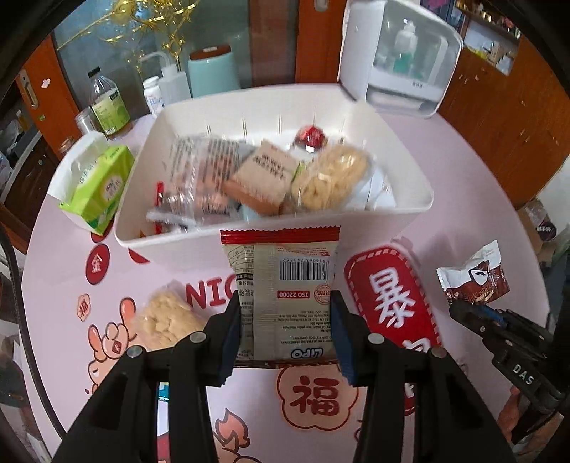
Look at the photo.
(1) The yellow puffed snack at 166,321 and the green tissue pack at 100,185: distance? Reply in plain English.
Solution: Straight-line distance, the yellow puffed snack at 166,321 to the green tissue pack at 100,185: 21.9 cm.
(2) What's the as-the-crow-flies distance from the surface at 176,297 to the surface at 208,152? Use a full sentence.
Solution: In the real scene, the surface at 176,297 and the surface at 208,152 are separated by 15.5 cm, point to point.
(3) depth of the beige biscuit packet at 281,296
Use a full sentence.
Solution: From the lens, the beige biscuit packet at 281,296 is about 11.0 cm away.
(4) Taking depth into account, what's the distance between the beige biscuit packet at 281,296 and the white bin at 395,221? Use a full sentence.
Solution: The beige biscuit packet at 281,296 and the white bin at 395,221 are 15.2 cm apart.
